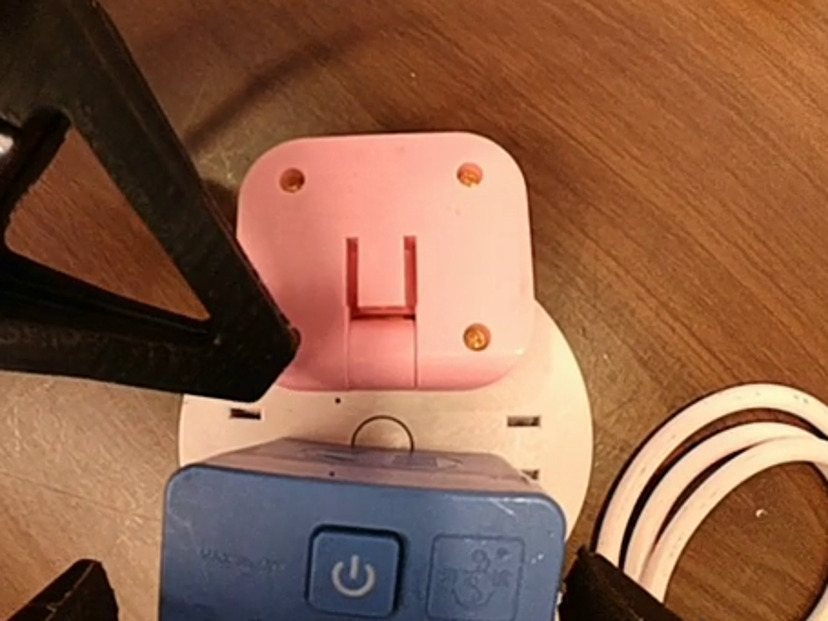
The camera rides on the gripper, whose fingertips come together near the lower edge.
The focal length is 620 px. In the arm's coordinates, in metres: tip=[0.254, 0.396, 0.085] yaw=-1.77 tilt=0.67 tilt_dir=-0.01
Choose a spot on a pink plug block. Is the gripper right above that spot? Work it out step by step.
Pink plug block: pixel (386, 254)
Going straight down, the gripper lands at: (339, 602)
Error right in the image ≈ 0.008 m
Error up in the image ≈ 0.066 m
Image right, in the arm's axes = (cos(yaw), sin(yaw)) = (cos(-1.77), sin(-1.77)) = (-0.198, -0.980)
Image up, in the arm's axes = (-sin(yaw), cos(yaw)) = (0.980, -0.198)
Move = error right · image right + error up · image up = 0.008 · (-0.198, -0.980) + 0.066 · (0.980, -0.198) = (0.063, -0.021) m
Target = tip + move = (0.254, 0.396) + (0.063, -0.021) = (0.317, 0.375) m
Distance to move = √(0.063² + (-0.021)²) = 0.066 m
Lined up (within 0.02 m)? 0.066 ≥ 0.02, so no
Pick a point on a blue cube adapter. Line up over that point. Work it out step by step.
Blue cube adapter: pixel (361, 576)
Going straight down, the gripper lands at: (339, 602)
Error right in the image ≈ 0.005 m
Error up in the image ≈ 0.008 m
Image right, in the arm's axes = (cos(yaw), sin(yaw)) = (cos(-1.77), sin(-1.77)) = (-0.198, -0.980)
Image up, in the arm's axes = (-sin(yaw), cos(yaw)) = (0.980, -0.198)
Move = error right · image right + error up · image up = 0.005 · (-0.198, -0.980) + 0.008 · (0.980, -0.198) = (0.007, -0.006) m
Target = tip + move = (0.254, 0.396) + (0.007, -0.006) = (0.261, 0.390) m
Distance to move = √(0.007² + (-0.006)²) = 0.009 m
Lined up before the move (within 0.02 m)? 0.009 < 0.02, so yes
